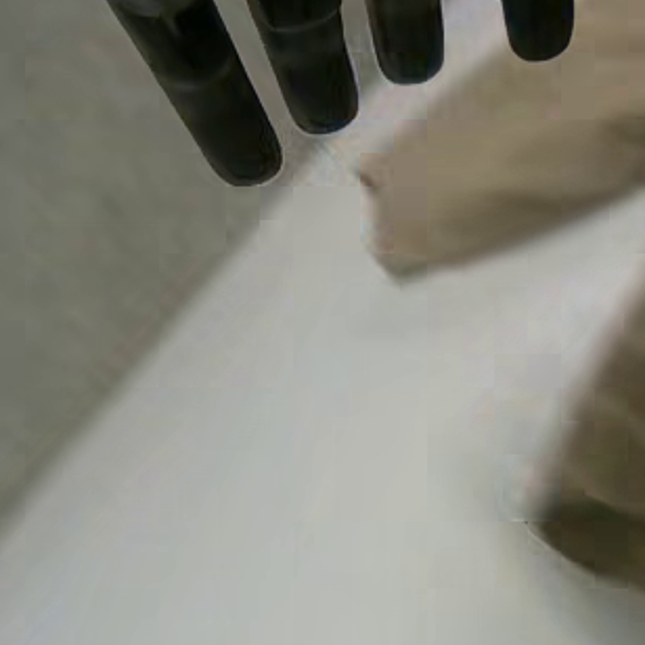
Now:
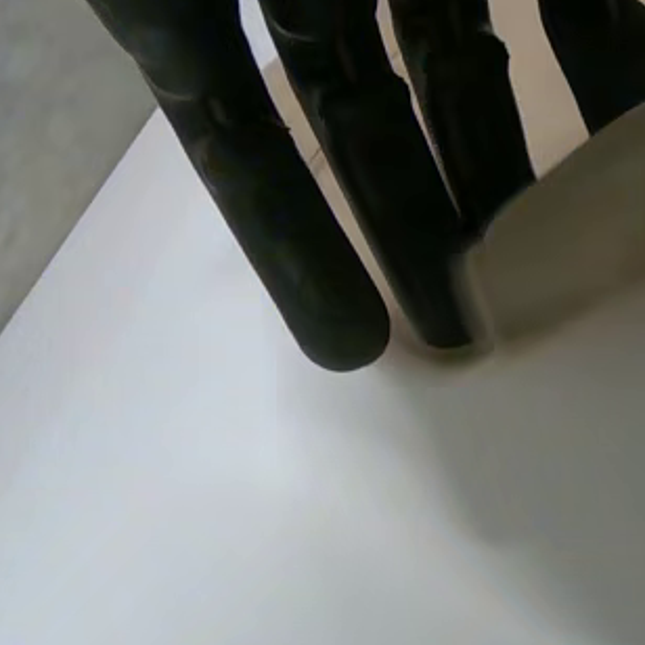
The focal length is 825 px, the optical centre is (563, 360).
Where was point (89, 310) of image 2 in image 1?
[284, 252]
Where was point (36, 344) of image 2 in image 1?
[251, 267]
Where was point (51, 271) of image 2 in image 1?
[266, 220]
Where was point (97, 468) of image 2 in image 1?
[275, 347]
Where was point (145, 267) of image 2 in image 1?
[320, 231]
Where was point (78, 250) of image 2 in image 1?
[284, 209]
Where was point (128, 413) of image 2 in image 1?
[296, 319]
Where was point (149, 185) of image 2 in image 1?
[332, 175]
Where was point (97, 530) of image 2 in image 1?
[270, 381]
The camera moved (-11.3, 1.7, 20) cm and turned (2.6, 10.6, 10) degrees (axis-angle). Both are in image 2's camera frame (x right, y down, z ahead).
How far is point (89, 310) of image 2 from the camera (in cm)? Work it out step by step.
Same point in image 1: (284, 252)
Lens distortion: small
With the camera's turn undone = (284, 252) rotated by (-2.6, -10.6, -10) degrees = (90, 350)
Disparity in y = 350 - 310 = 40 px
Pixels from centre = 350 - 360 = -10 px
Depth = (focal length * move down - pixels from centre * move ahead) / disparity = (825 * 1.7 - (-10) * 20) / 40 = (1402.5 - (-200)) / 40 = 1602.5 / 40 = 40.1 cm
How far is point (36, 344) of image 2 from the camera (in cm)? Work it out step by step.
Same point in image 1: (251, 267)
Lens distortion: small
With the camera's turn undone = (251, 267) rotated by (-2.6, -10.6, -10) degrees = (53, 372)
Disparity in y = 372 - 344 = 28 px
Pixels from centre = 372 - 360 = 12 px
Depth = (focal length * move down - pixels from centre * move ahead) / disparity = (825 * 1.7 - 12 * 20) / 28 = (1402.5 - 240) / 28 = 1162.5 / 28 = 41.5 cm
